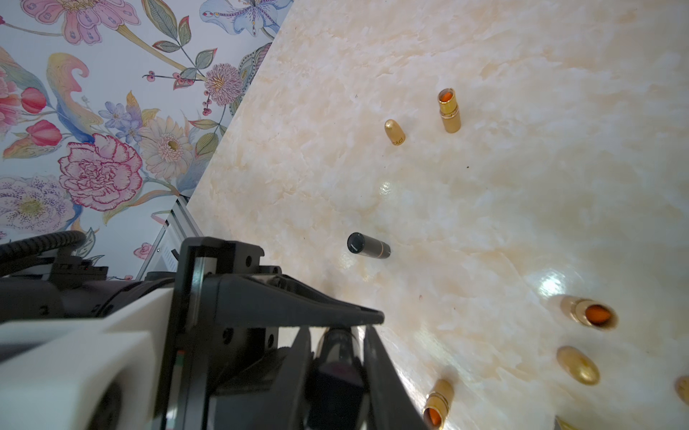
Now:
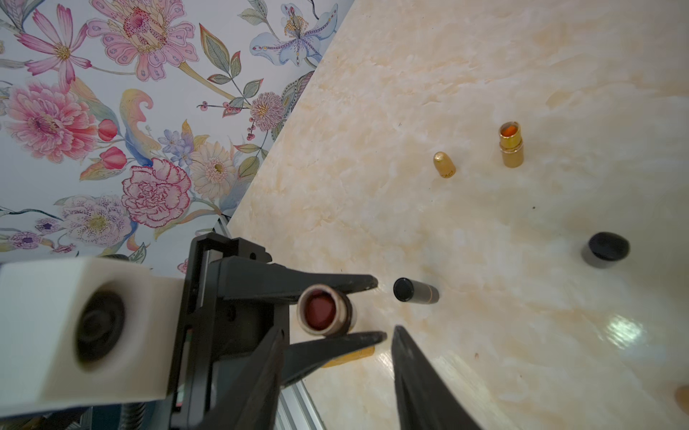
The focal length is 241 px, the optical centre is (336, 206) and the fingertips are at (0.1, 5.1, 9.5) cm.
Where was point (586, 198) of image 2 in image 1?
[507, 156]
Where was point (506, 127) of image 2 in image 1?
[444, 93]
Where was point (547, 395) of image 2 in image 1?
[473, 319]
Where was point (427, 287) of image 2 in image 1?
[379, 243]
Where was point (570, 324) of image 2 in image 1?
[492, 261]
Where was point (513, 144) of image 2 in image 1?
[450, 109]
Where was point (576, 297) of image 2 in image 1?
[497, 239]
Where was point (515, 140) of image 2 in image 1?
[451, 105]
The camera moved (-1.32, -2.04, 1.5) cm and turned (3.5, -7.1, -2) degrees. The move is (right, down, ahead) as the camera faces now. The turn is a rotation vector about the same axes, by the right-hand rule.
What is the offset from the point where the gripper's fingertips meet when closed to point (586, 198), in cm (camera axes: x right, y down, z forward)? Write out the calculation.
Match in image 1: (507, 156)
Lens distortion: small
With the camera's turn undone = (507, 156) rotated by (-3.5, 7.1, 2) degrees = (556, 174)
Parallax in x = 556 - 586 = -30 px
Pixels from centre = 556 - 336 = 220 px
Depth = (focal length × move right - pixels from centre × move ahead) / parallax = (241 × (-1.32) - 220 × 1.5) / (-30) = (-318.12 - 330) / (-30) = -648.12 / (-30) = 21.6 cm
Right of the camera = (x - centre x) × depth / focal length = (586 - 336) × 21.6 / 241 = 22.4 cm
Down from the camera = (y - centre y) × depth / focal length = (198 - 206) × 21.6 / 241 = -0.7 cm
Offset = (right, down, depth) - fingertips = (22.4, -0.7, 21.6) - (0.1, 5.1, 9.5) = (22.3, -5.8, 12.1) cm
Would the fingertips close on that exact spot? no
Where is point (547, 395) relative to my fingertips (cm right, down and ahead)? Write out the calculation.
Match in image 1: (473, 319)
Lens distortion: small, but non-square pixels can throw off triangulation
Depth ≈ 19.7 cm
Right of the camera ≈ 17.3 cm
Down from the camera ≈ 14.4 cm
Offset = (right, down, depth) - fingertips = (17.3, 14.4, 19.7) - (0.1, 5.1, 9.5) = (17.2, 9.3, 10.2) cm
Would the fingertips close on that exact spot? no
